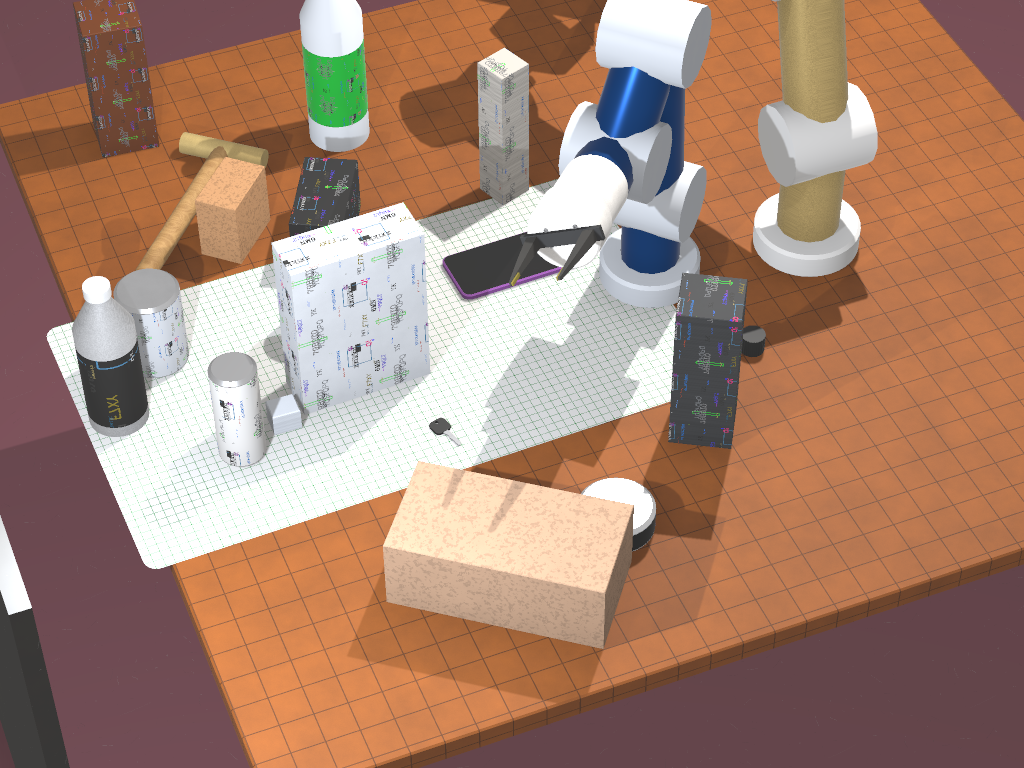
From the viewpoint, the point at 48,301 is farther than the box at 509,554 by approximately 4.8 ft.
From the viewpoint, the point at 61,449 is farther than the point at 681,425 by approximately 3.4 ft.
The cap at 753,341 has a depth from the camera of 9.1 ft.
